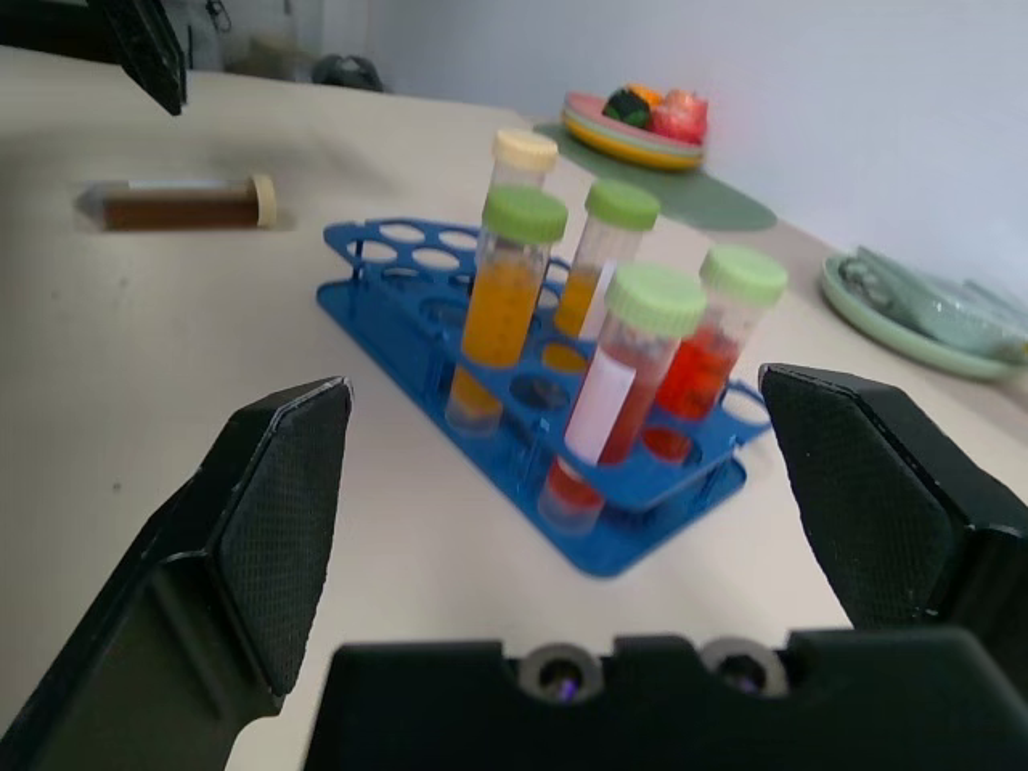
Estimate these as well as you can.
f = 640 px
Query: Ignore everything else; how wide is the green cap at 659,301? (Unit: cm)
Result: Somewhere near 3.2 cm.
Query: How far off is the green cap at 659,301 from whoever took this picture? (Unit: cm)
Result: Close to 21.2 cm.
